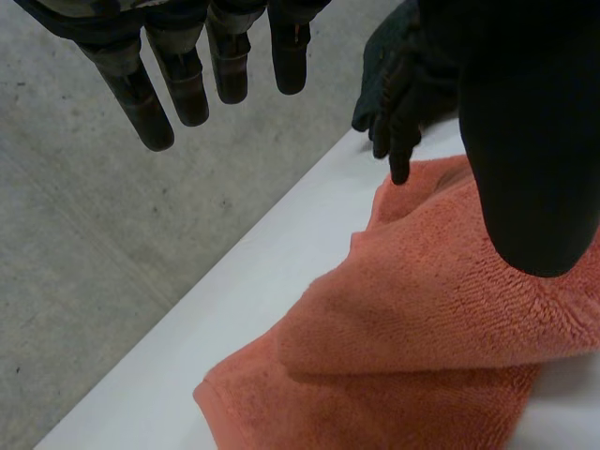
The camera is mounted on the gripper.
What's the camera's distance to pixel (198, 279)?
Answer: Its depth is about 0.702m.
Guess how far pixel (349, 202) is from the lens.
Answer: Maybe 0.531m.
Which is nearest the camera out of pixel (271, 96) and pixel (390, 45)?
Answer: The closer one is pixel (390, 45).
